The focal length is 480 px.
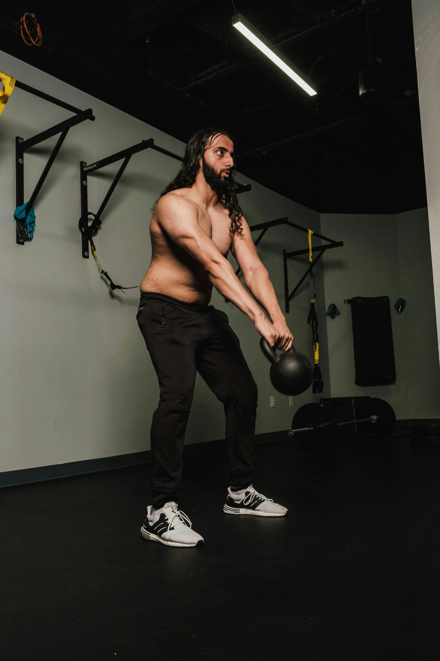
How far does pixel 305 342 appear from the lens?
4.98 m

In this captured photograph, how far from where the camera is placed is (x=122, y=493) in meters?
2.18

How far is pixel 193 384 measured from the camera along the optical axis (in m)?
1.70

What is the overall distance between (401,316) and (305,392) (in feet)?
5.33

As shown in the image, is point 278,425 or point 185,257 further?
point 278,425

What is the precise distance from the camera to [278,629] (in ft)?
2.92

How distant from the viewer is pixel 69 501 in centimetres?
206

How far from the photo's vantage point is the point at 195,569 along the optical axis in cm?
123

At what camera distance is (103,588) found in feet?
3.70

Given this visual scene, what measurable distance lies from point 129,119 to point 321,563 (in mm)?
3150

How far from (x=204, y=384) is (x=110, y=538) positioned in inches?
87.1

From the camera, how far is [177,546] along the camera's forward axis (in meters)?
1.44

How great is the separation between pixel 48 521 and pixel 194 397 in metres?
1.89

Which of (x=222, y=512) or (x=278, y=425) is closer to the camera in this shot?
(x=222, y=512)

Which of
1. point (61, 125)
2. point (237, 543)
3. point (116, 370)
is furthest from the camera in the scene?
point (116, 370)

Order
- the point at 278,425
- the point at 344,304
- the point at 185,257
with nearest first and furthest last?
the point at 185,257 < the point at 278,425 < the point at 344,304

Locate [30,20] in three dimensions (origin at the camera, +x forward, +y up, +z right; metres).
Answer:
(2.46, 1.59, -0.98)

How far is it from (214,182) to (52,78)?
5.70ft

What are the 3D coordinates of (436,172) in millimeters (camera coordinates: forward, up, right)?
(1570, 520, 714)

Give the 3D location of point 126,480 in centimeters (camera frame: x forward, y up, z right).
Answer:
(252, -79, -49)

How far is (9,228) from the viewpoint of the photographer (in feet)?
8.54

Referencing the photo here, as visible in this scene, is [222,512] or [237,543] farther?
[222,512]

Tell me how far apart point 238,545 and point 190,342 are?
2.24 ft
